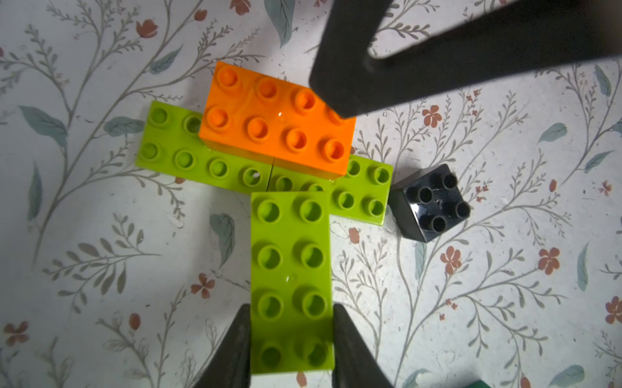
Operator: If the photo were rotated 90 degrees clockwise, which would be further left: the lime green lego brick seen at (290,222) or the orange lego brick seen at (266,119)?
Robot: the lime green lego brick
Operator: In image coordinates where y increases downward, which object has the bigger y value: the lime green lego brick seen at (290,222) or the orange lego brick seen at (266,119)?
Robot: the lime green lego brick
